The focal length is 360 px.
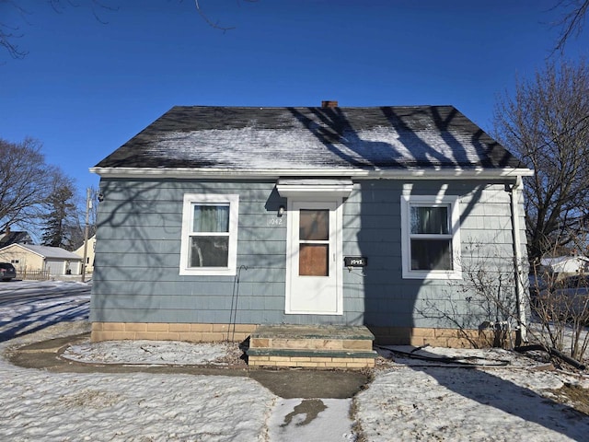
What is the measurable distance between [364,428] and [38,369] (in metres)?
4.44

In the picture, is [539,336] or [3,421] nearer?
[3,421]

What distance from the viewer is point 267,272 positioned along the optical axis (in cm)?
652

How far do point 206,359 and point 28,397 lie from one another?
2166 mm

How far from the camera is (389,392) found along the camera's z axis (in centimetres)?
402

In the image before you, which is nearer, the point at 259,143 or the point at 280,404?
the point at 280,404

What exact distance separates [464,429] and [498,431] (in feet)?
0.92

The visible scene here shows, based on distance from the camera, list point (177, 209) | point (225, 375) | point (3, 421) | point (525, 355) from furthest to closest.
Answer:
point (177, 209), point (525, 355), point (225, 375), point (3, 421)

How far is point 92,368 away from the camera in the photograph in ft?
16.0

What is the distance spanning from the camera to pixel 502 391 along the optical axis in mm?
4062

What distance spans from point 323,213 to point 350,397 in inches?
135

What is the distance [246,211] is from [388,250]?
8.85 feet

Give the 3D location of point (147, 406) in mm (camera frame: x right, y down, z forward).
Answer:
(-1475, 1863, 3607)

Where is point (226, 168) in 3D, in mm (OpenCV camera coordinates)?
(-1248, -976, 6625)

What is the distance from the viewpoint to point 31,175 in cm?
3494

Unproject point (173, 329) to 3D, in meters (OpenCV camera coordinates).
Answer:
(-2.17, 1.94, 6.45)

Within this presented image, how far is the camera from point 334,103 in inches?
407

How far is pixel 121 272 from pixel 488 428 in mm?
6016

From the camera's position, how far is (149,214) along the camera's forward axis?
671 cm

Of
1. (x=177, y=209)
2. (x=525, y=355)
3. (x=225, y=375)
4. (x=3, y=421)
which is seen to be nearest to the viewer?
(x=3, y=421)

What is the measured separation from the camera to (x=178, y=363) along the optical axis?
514 cm

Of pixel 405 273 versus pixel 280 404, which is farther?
pixel 405 273

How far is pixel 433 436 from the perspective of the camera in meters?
3.04
